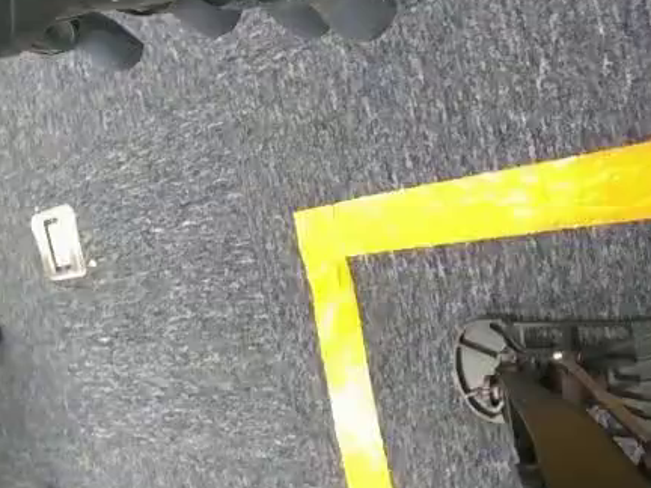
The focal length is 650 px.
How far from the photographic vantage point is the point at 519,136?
0.550 metres

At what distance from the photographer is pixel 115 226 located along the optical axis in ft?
2.764

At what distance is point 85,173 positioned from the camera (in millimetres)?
859

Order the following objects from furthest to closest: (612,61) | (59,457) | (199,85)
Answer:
(59,457)
(199,85)
(612,61)

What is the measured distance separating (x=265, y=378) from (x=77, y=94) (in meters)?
0.456

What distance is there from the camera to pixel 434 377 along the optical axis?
2.081 feet

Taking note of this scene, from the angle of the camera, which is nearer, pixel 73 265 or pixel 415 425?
pixel 415 425

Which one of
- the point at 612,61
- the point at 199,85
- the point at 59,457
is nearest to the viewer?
the point at 612,61

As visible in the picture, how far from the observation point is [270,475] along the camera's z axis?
2.523ft

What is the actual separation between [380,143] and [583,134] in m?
0.172

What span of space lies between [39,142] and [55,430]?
0.474m

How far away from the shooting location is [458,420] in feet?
2.060

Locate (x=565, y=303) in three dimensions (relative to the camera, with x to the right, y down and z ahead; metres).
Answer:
(0.192, 0.049, 0.554)

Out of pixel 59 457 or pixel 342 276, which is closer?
pixel 342 276

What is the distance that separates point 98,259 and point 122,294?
2.50 inches

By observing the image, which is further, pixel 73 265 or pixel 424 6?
pixel 73 265

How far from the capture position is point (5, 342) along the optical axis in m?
1.053

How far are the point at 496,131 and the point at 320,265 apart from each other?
0.222 metres

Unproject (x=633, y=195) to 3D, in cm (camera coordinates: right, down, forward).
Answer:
(22.6, -3.6, 51.6)

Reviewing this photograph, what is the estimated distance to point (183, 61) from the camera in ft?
2.390

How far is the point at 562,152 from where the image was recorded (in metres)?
0.535

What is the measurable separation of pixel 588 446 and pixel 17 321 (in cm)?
93.1

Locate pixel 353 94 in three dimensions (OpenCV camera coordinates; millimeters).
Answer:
(24, -141, 621)
